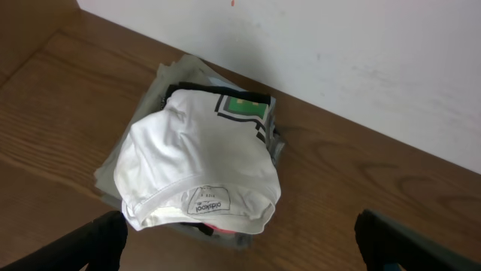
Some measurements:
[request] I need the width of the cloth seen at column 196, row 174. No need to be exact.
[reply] 22 centimetres
